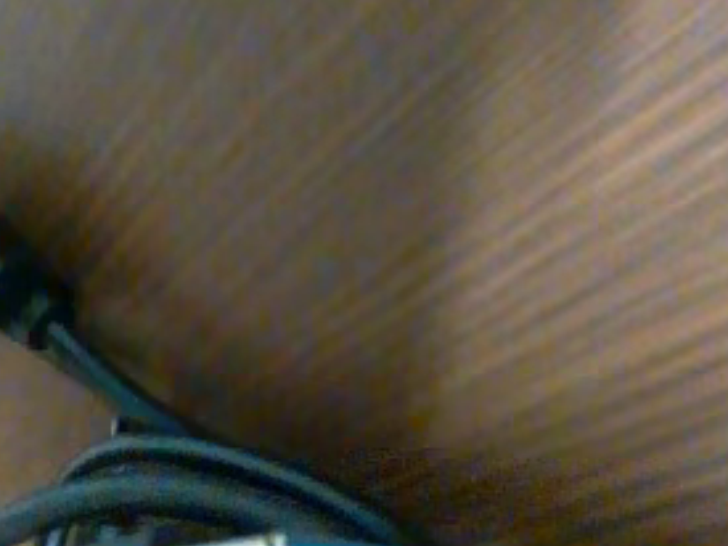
- Tell me the distance from the viewpoint to point [488, 314]. In cm, please. Round it. Answer in JSON.
- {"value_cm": 7}
- What is the distance between the camera and point [316, 237]? In cm, please. Round it. Answer in JSON.
- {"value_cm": 8}
- In this image, is point [210, 181] over 14cm away from the camera? Answer in JSON.
- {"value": false}
